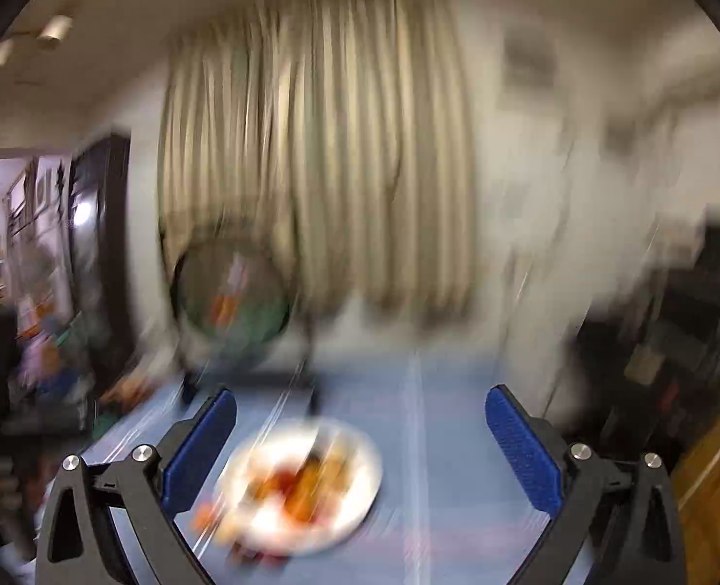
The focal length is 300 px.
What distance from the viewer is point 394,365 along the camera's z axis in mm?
787

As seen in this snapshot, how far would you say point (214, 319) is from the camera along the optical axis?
0.62m

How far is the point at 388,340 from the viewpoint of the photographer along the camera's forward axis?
1.29 metres

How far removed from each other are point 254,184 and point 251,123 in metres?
0.28

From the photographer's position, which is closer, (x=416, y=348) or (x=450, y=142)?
(x=450, y=142)

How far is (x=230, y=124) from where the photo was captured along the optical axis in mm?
1080

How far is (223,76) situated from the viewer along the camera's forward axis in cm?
103.3

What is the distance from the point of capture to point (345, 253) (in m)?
1.18

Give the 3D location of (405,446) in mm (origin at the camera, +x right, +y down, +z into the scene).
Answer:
(81, 273, 481)

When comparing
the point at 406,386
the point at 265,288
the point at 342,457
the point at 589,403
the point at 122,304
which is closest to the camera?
the point at 342,457

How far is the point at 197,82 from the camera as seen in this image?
3.464 ft

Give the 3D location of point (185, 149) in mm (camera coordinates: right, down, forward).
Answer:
(-832, -689, 1142)

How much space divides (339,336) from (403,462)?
2.946ft

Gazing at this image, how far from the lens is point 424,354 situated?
128.3 centimetres

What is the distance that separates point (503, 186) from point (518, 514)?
1125mm

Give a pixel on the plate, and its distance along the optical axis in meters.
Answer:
(366, 478), 0.403 meters

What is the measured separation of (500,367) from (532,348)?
0.62 meters

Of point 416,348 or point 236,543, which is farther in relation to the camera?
point 416,348
